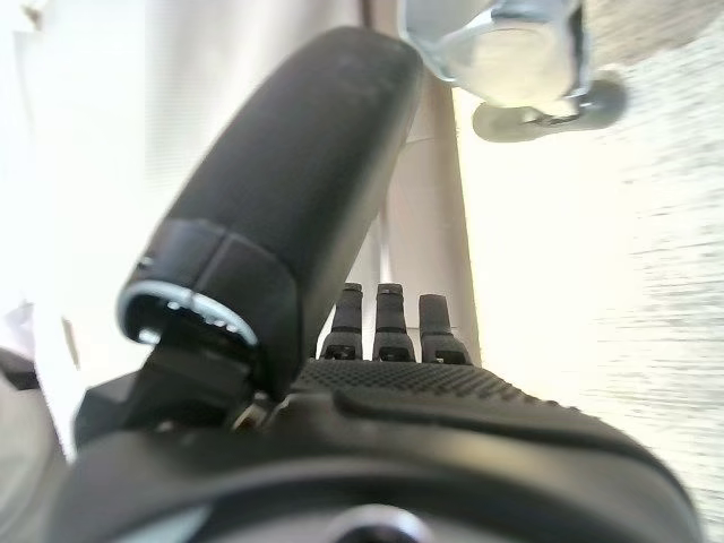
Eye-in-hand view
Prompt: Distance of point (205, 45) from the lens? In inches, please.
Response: 14.2 in.

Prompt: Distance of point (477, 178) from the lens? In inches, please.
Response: 16.7 in.

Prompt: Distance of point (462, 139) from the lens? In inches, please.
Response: 16.2 in.

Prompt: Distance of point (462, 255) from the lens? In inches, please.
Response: 17.1 in.

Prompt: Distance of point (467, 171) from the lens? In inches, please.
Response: 16.6 in.

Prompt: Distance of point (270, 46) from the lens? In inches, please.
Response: 14.6 in.

